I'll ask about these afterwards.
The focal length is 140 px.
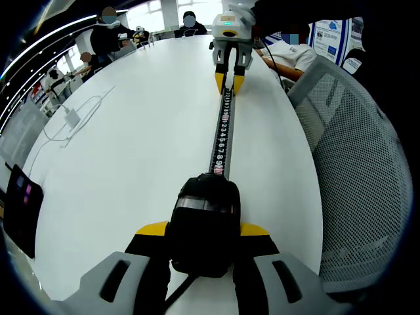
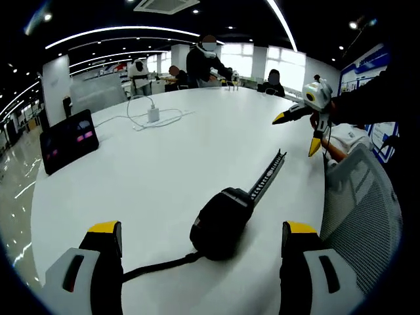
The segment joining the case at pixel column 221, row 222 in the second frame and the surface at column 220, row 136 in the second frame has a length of 13.5 inches.
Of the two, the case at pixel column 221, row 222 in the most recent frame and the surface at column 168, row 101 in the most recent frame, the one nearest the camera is the case at pixel column 221, row 222 in the most recent frame.
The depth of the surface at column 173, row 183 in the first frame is 7.0 inches.
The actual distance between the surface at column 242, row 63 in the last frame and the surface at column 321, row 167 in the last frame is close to 244.9 inches.
